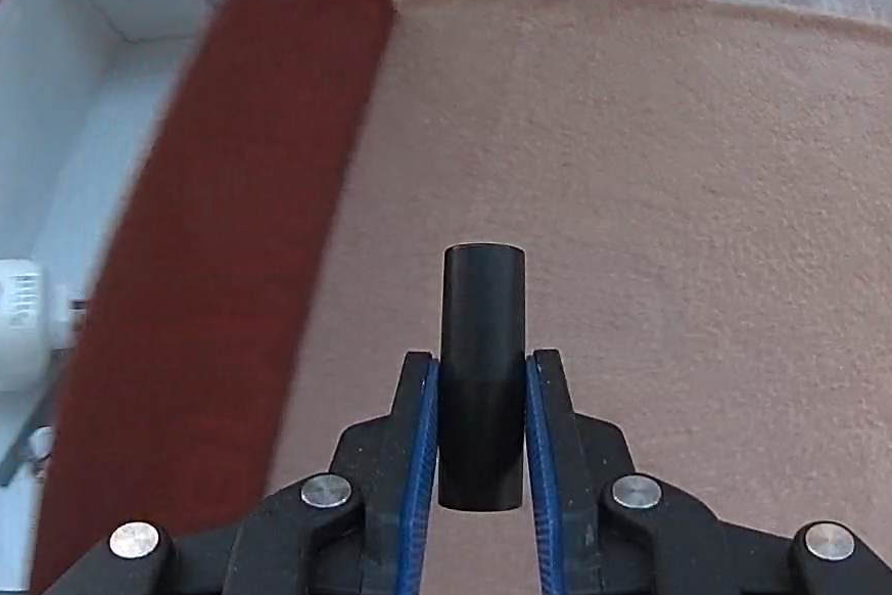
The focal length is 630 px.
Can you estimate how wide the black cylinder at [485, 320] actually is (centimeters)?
around 1.6 centimeters
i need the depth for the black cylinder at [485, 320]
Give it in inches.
around 4.4 inches
